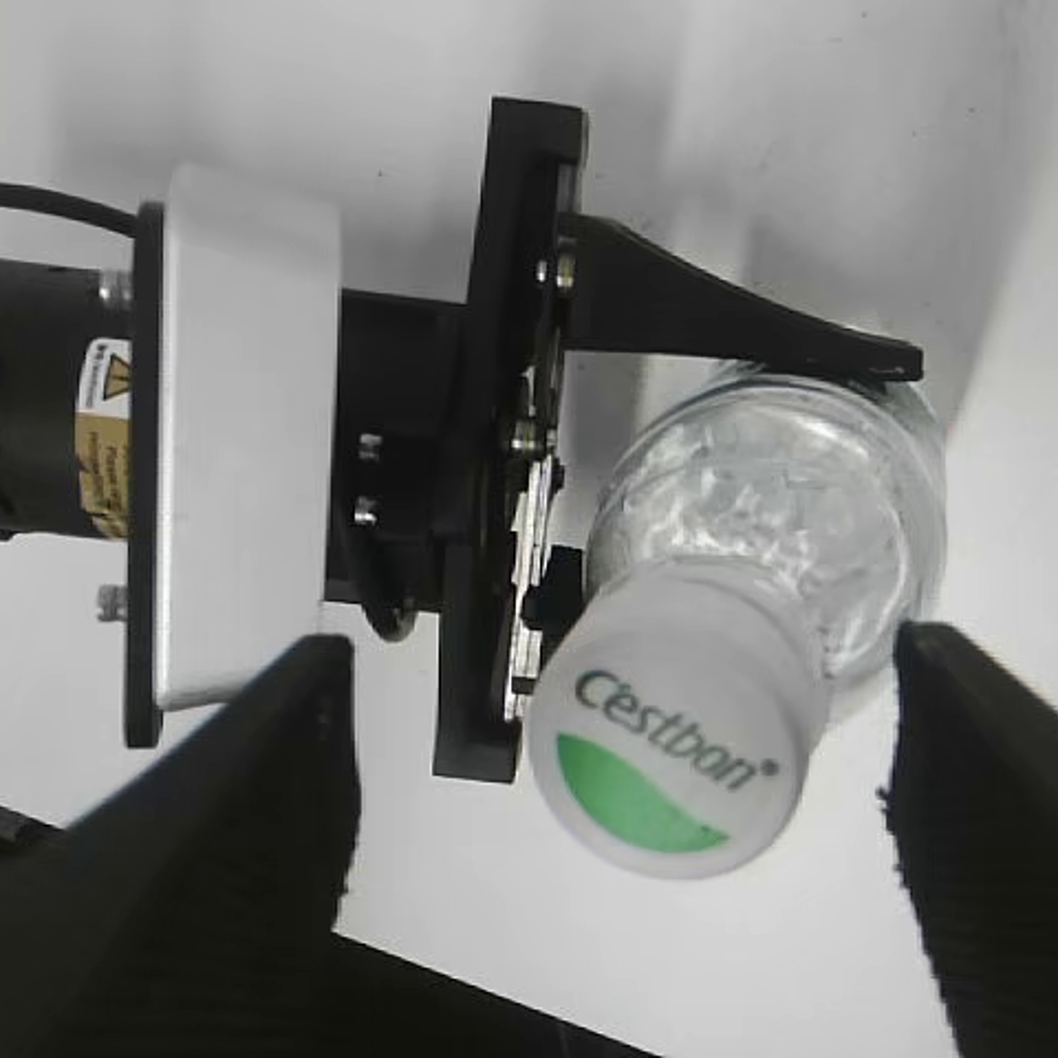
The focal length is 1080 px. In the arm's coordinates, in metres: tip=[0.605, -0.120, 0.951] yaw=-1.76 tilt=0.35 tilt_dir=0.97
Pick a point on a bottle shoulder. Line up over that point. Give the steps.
Bottle shoulder: pixel (776, 505)
Where the gripper would land: (625, 714)
Gap right in the picture ≈ 0.008 m
Gap up in the picture ≈ 0.009 m
Picture right, in the arm's axes = (cos(yaw), sin(yaw)) = (cos(-1.76), sin(-1.76)) = (-0.188, -0.982)
Picture up, in the arm's axes = (-sin(yaw), cos(yaw)) = (0.982, -0.188)
Move = gap right · picture right + gap up · picture up = 0.008 · (-0.188, -0.982) + 0.009 · (0.982, -0.188) = (0.007, -0.010) m
Target = tip + move = (0.605, -0.120) + (0.007, -0.010) = (0.612, -0.130) m
Length of the move = √(0.007² + (-0.010)²) = 0.012 m
Already lined up (within 0.02 m)? 0.012 < 0.02, so yes
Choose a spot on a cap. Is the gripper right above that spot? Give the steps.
Cap: pixel (682, 746)
Where the gripper would land: (625, 714)
Gap right in the picture ≈ 0.007 m
Gap up in the picture ≈ -0.001 m
Picture right, in the arm's axes = (cos(yaw), sin(yaw)) = (cos(-1.76), sin(-1.76)) = (-0.188, -0.982)
Picture up, in the arm's axes = (-sin(yaw), cos(yaw)) = (0.982, -0.188)
Move = gap right · picture right + gap up · picture up = 0.007 · (-0.188, -0.982) + (-0.001) · (0.982, -0.188) = (-0.002, -0.007) m
Target = tip + move = (0.605, -0.120) + (-0.002, -0.007) = (0.603, -0.127) m
Length of the move = √((-0.002)² + (-0.007)²) = 0.007 m
Lined up (within 0.02 m)? 0.007 < 0.02, so yes
